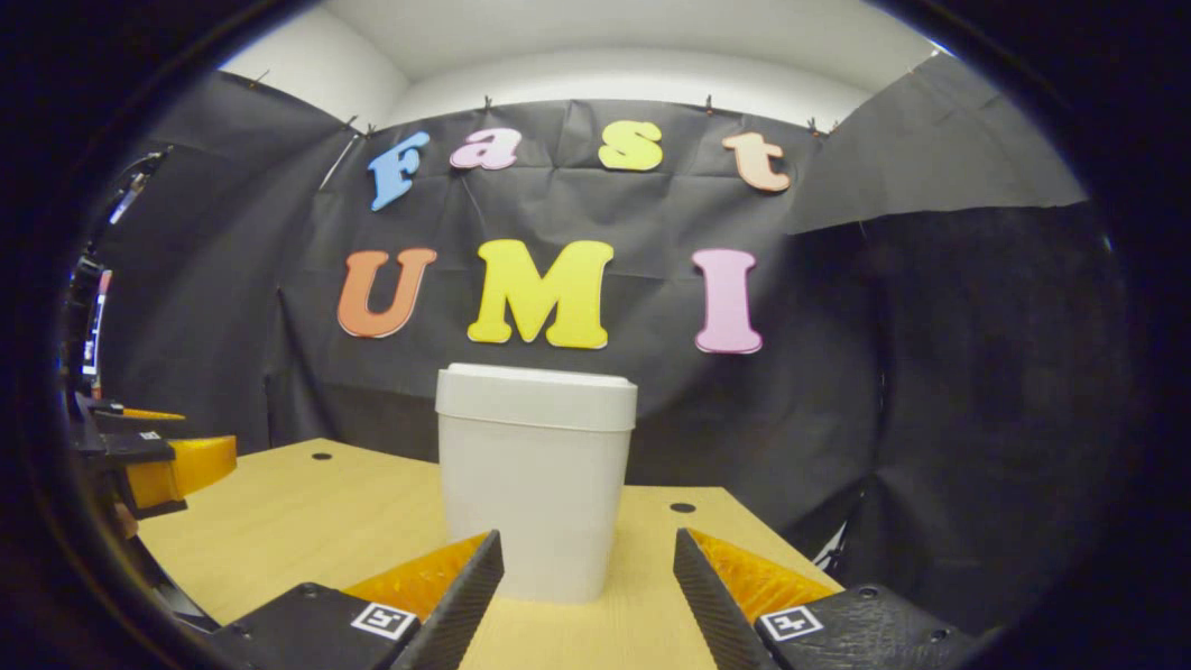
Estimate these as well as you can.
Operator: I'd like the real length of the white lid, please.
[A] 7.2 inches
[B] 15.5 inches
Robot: A
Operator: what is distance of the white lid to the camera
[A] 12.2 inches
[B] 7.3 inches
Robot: A
